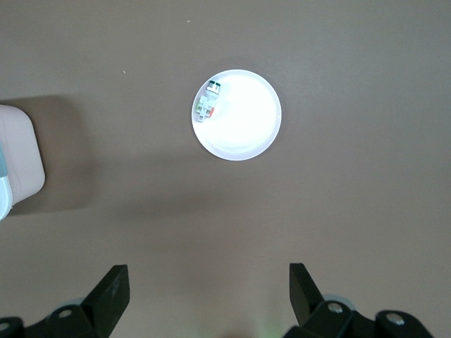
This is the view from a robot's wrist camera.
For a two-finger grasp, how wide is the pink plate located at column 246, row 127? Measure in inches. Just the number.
7.3
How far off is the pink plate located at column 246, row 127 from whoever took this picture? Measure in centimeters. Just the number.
58.1
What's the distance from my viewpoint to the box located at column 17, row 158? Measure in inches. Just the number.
20.3
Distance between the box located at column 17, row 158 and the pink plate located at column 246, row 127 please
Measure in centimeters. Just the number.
45.1
